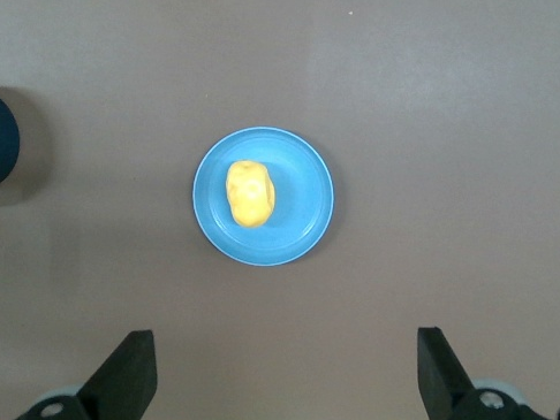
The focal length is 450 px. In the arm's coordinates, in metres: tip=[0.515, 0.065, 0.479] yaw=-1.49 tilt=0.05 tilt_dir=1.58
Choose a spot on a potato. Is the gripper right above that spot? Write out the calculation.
Potato: pixel (250, 195)
Going straight down, the gripper lands at: (321, 179)
Error right in the image ≈ -0.093 m
Error up in the image ≈ -0.016 m
Image right, in the arm's axes = (cos(yaw), sin(yaw)) = (cos(-1.49), sin(-1.49)) = (0.081, -0.997)
Image up, in the arm's axes = (-sin(yaw), cos(yaw)) = (0.997, 0.081)
Move = error right * image right + error up * image up = -0.093 * (0.081, -0.997) + (-0.016) * (0.997, 0.081) = (-0.023, 0.091) m
New position = tip + move = (0.515, 0.065) + (-0.023, 0.091) = (0.492, 0.156) m
Length of the move = sqrt((-0.023)^2 + 0.091^2) = 0.094 m
Lined up (within 0.02 m)? 0.094 >= 0.02, so no
